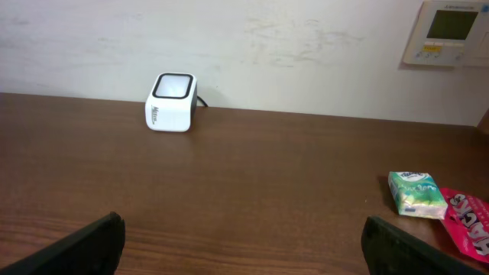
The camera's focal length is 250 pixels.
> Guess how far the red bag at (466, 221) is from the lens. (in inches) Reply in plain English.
I'd estimate 11.7 inches.
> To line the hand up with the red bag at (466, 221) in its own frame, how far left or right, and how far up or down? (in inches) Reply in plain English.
It's 10.6 inches to the right and 5.7 inches down.
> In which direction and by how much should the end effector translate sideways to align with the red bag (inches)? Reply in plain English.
Something like 10.6 inches to the right.
